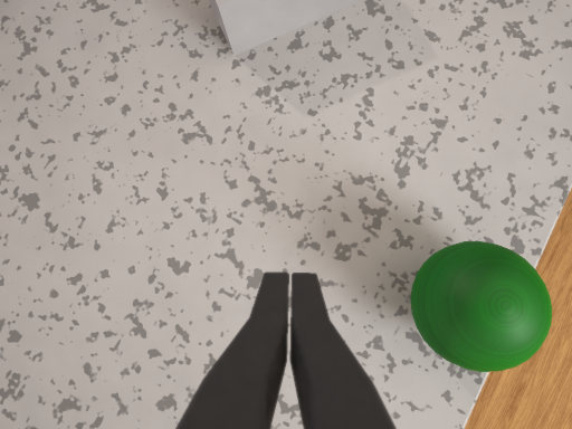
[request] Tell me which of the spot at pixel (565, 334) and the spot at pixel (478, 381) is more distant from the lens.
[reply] spot at pixel (565, 334)
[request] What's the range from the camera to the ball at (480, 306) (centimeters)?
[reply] 18.0
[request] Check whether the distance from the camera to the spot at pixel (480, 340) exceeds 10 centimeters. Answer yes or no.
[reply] Yes
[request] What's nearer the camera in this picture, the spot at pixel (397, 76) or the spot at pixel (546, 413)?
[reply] spot at pixel (397, 76)
